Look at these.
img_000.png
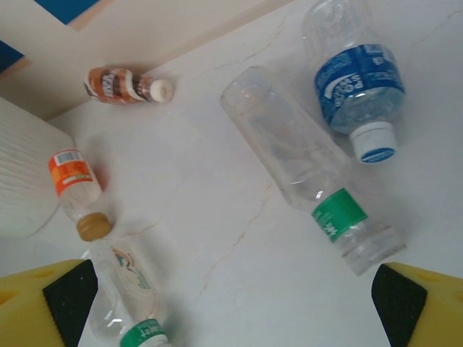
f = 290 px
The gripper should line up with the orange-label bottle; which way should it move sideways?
Left.
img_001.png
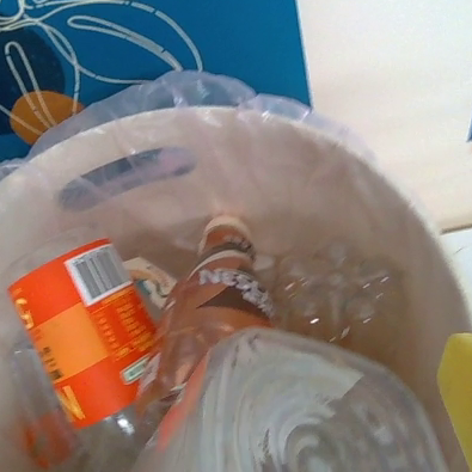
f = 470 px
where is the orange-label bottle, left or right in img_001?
Left.
